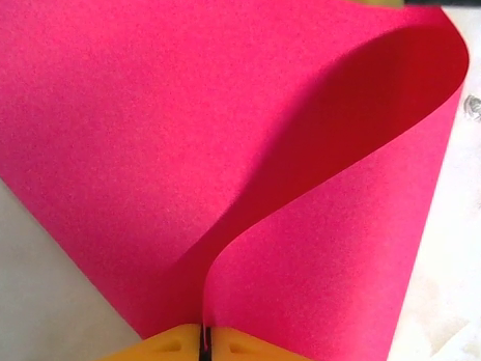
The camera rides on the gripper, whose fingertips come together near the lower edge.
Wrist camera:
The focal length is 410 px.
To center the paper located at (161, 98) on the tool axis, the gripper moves 0.009m left and 0.054m up.
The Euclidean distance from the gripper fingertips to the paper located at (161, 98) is 0.056m.
